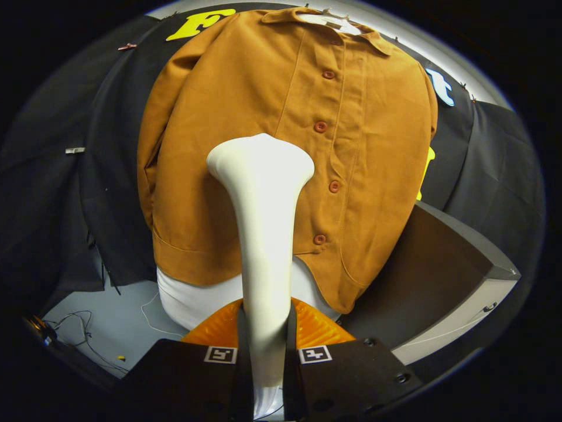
For the point at (174, 295) versus the white garment steamer near (262, 193), closer to the camera is the white garment steamer near (262, 193).
The white garment steamer near (262, 193) and the mustard-brown buttoned shirt near (242, 117) are 0.136 meters apart.
The image puts the point at (201, 223) at a depth of 0.219 meters.
The point at (201, 223) and the point at (413, 122) are 0.332 meters apart.
The point at (297, 115) lies at roughly 0.199 meters from the camera.
The depth of the mustard-brown buttoned shirt near (242, 117) is 0.196 meters.
